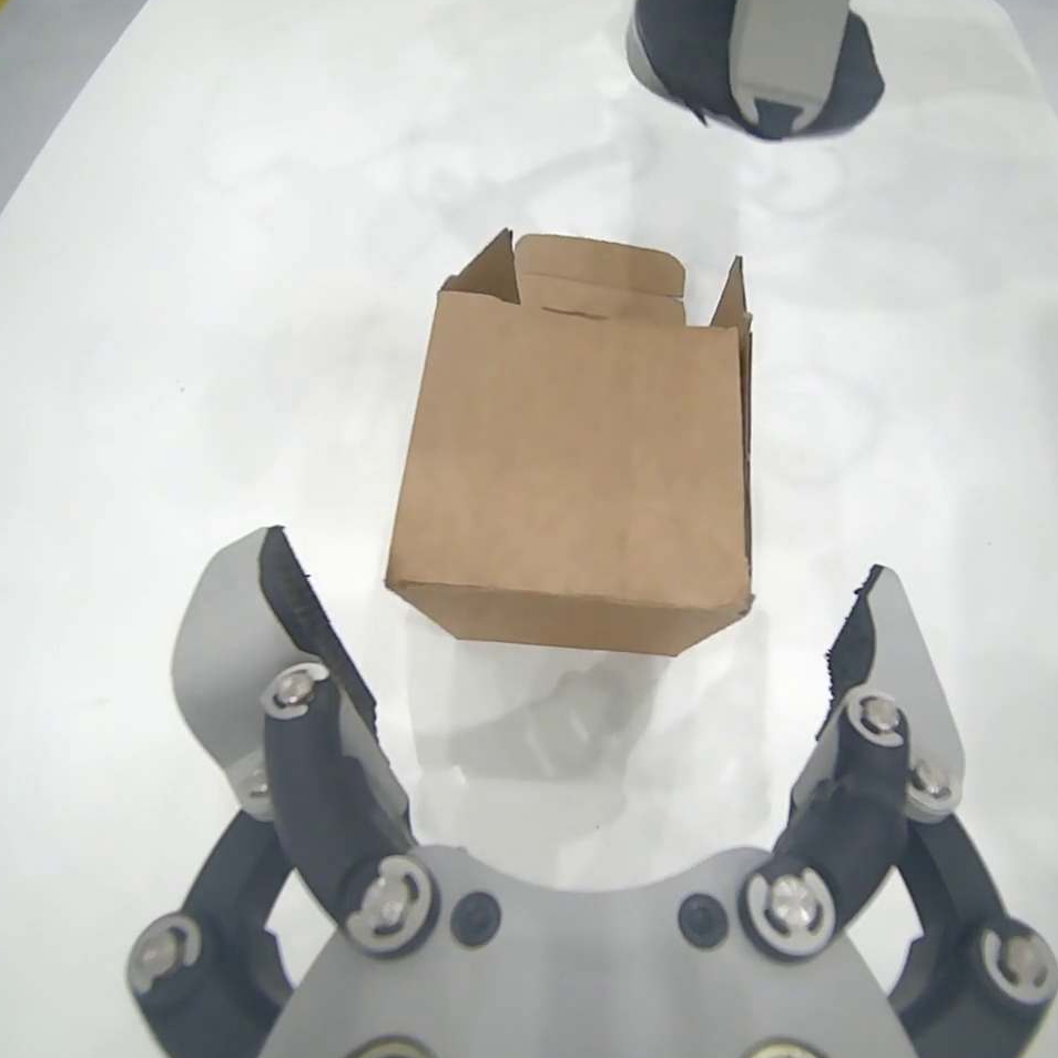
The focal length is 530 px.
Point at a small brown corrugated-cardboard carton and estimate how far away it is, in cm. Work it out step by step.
Pixel: (583, 475)
Edge pixels: (412, 428), (750, 458)
Span in pixels = √((750 − 412)² + (458 − 428)²) = 339 px
Physical span ≈ 8.1 cm
Distance = focal length × physical span ÷ span in pixels = 530 × 8.1 ÷ 339 = 12.7 cm
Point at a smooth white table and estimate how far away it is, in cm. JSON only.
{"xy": [195, 285], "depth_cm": 22.5}
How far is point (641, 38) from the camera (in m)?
0.113
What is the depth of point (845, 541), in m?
0.215
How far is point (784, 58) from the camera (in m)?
0.105
